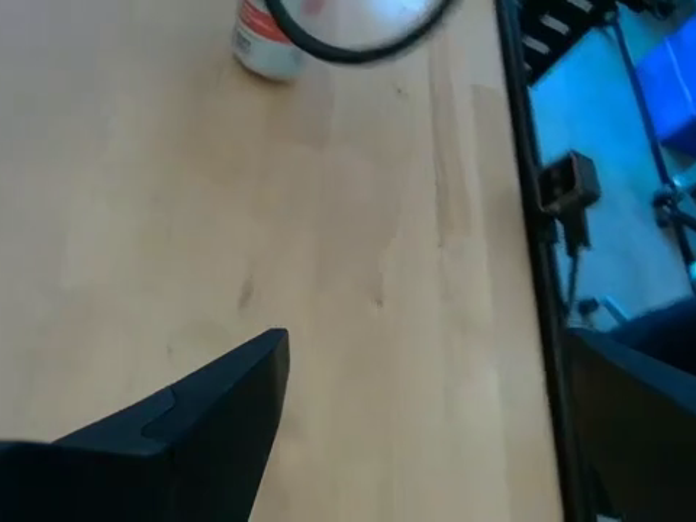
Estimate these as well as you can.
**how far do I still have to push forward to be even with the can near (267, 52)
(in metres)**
roughly 0.270 metres

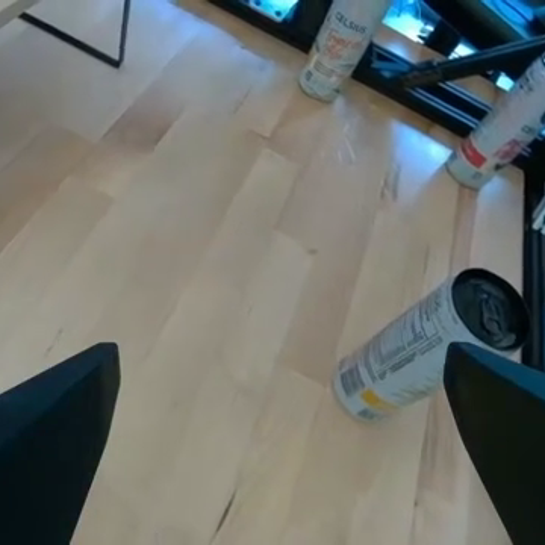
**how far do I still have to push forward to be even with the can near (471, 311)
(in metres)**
roughly 0.165 metres

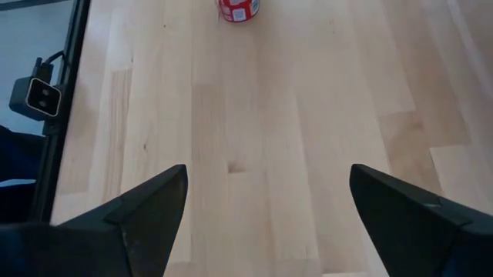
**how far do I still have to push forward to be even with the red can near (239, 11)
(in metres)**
roughly 0.305 metres

